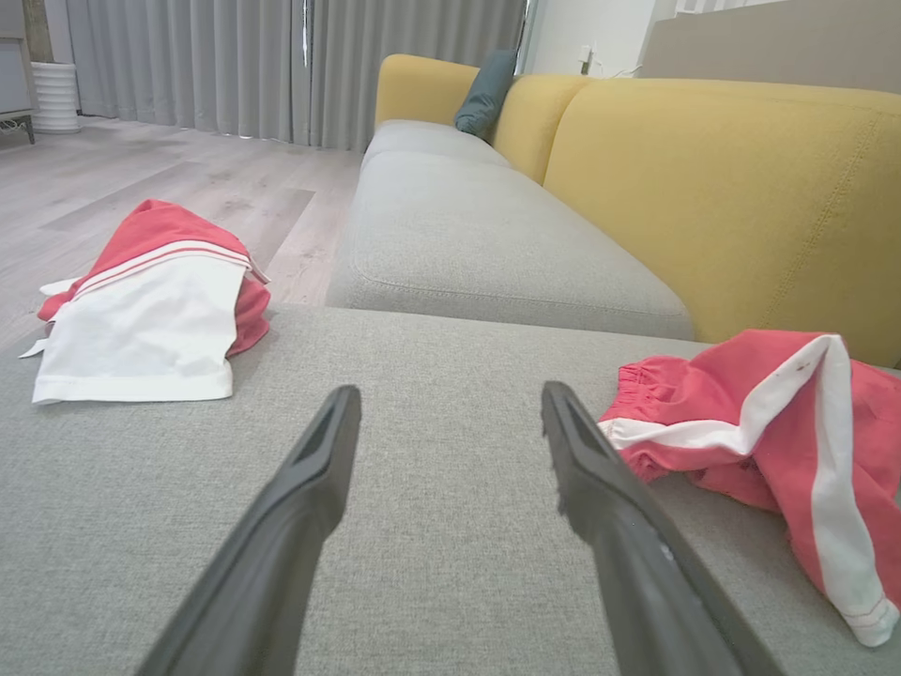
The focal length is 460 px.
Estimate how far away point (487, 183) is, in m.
1.141
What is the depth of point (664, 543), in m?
0.066
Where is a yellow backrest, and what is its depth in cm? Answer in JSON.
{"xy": [797, 198], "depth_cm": 60.5}
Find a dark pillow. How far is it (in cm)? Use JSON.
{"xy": [475, 118], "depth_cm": 224.2}
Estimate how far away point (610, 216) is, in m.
1.089
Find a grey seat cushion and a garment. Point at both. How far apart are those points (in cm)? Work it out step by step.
Grey seat cushion: pixel (467, 247), depth ~ 69.8 cm
Garment: pixel (162, 313), depth ~ 30.6 cm
Gap in the image plane ~ 26.1 cm
Depth gap = 69.8 - 30.6 = 39.2 cm
Straight-line distance = sqrt(gap in the image plane**2 + depth gap**2) = sqrt(26.1**2 + 39.2**2) = 47.1 cm
